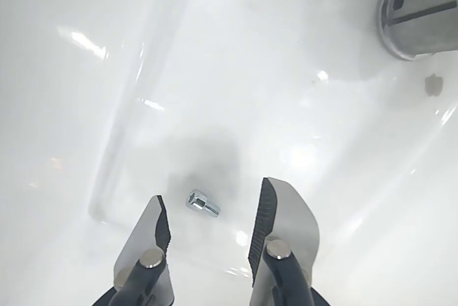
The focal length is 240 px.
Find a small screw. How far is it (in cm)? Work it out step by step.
Pixel: (198, 202)
Edges: (188, 197), (219, 210)
Apparent size = √((219 − 188)² + (210 − 197)²) = 34 px
Actual size ≈ 2.2 cm
Depth = focal length × actual size / apparent size = 240 × 2.2 / 34 = 15.5 cm
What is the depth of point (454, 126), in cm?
14.0
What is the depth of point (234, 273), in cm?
18.2
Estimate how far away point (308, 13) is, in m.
0.114
